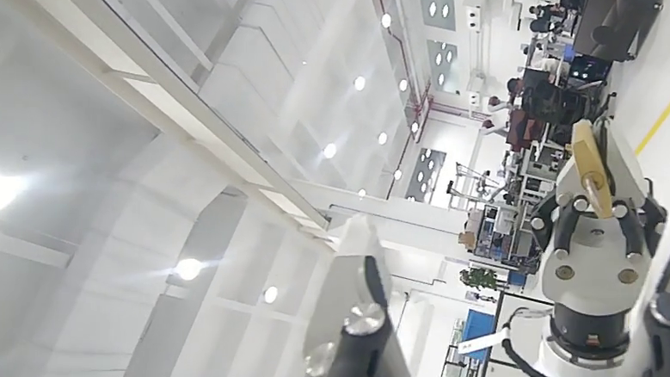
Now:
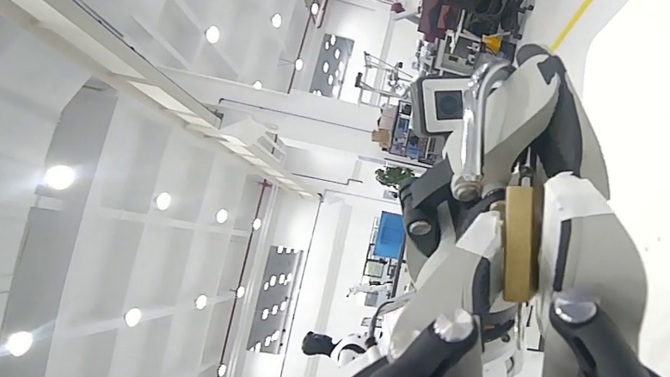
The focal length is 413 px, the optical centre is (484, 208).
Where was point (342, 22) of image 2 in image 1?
[437, 138]
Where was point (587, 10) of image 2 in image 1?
[669, 118]
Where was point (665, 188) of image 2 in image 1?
out of view
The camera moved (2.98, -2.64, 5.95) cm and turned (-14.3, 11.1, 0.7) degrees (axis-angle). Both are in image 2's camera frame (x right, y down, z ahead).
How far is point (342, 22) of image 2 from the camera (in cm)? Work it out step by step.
Match in image 1: (437, 138)
Lens distortion: small
Without the rotation = (437, 138) rotated by (14.3, -11.1, -0.7) degrees = (344, 20)
Shift in x = 344 - 342 = 2 px, too small to triangulate
Depth by eye ≈ 620.9 cm
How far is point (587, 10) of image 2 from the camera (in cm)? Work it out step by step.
Match in image 1: (669, 118)
Lens distortion: small
Without the rotation = (669, 118) rotated by (14.3, -11.1, -0.7) degrees = (589, 10)
Shift in x = 589 - 587 = 2 px, too small to triangulate
Depth by eye ≈ 267.5 cm
